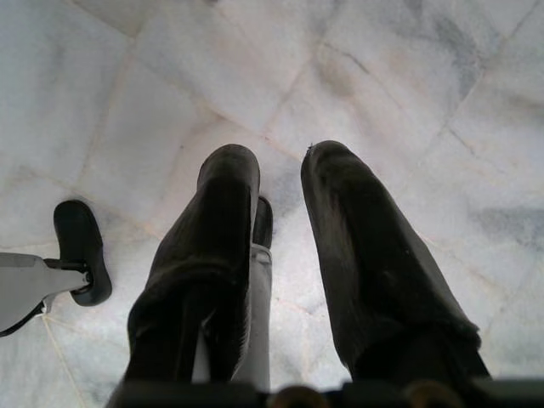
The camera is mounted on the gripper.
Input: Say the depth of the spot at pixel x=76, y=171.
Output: 60.1 cm.
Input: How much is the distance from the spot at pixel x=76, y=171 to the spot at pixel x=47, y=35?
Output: 23.2 cm.
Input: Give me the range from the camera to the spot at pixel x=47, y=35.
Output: 57.6 cm.
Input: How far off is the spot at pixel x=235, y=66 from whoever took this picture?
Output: 59.4 cm.
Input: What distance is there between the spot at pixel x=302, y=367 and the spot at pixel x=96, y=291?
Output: 40.5 cm.
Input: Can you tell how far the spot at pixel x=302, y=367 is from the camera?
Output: 65.4 cm.
